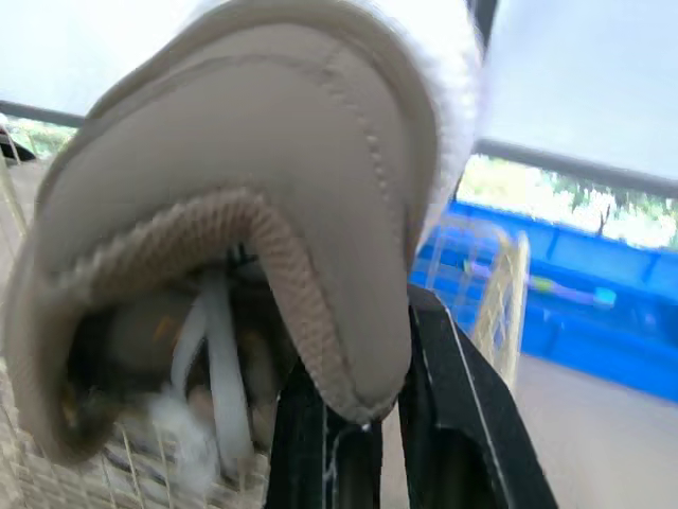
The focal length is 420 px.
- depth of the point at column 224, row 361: 8.0 centimetres.
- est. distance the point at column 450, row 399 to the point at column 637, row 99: 60.4 centimetres.
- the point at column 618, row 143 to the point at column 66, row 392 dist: 63.8 centimetres.
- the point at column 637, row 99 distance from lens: 49.9 centimetres.
